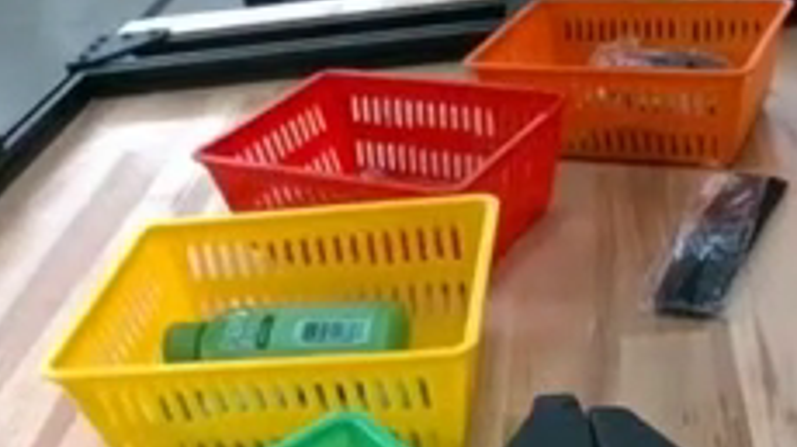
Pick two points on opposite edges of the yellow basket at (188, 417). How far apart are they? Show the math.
Actual size ≈ 18.5 cm
Opposite edges: (59, 349), (478, 328)
Size in pixels = √((478 − 59)² + (349 − 328)²) = 420 px
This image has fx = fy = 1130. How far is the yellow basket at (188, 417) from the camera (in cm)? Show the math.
Distance = focal length × actual size ÷ size in pixels = 1130 × 18.5 ÷ 420 = 49.8 cm
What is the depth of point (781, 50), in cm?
83.6
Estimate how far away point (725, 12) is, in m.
0.739
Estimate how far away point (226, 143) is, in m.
0.656
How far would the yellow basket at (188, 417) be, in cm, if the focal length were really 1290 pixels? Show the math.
Distance = focal length × actual size ÷ size in pixels = 1290 × 18.5 ÷ 420 = 56.8 cm
